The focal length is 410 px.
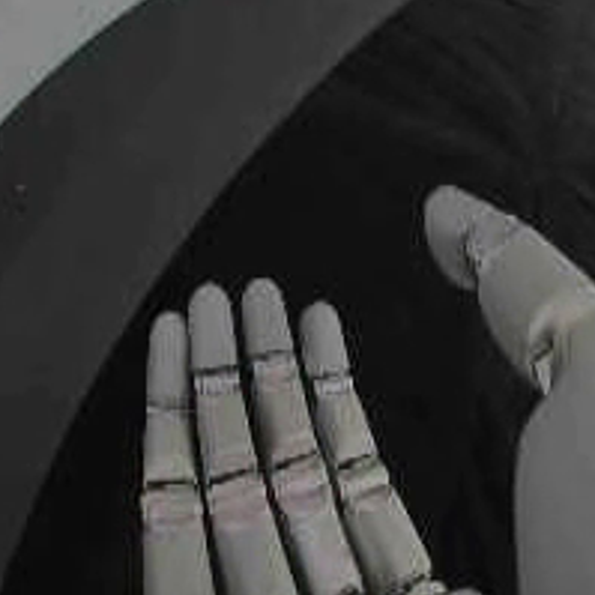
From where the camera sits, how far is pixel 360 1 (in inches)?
14.45

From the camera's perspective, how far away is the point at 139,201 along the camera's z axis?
0.780ft

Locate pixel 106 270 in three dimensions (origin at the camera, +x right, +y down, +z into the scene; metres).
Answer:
(-0.115, -0.015, 0.236)

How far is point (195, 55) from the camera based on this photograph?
21.8 cm

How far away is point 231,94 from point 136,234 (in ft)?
0.312

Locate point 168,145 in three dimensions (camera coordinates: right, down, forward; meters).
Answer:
(-0.079, -0.072, 0.239)

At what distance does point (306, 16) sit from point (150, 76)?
0.154 m

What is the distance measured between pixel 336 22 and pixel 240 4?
0.507 ft

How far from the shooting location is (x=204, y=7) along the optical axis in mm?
202

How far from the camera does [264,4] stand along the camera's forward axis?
0.244 meters

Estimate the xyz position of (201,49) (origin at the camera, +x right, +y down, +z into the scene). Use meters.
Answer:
(-0.060, -0.110, 0.220)

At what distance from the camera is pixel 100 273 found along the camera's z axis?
23.2cm

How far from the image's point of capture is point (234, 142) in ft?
1.011

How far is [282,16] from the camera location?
0.270m

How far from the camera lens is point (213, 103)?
259 mm
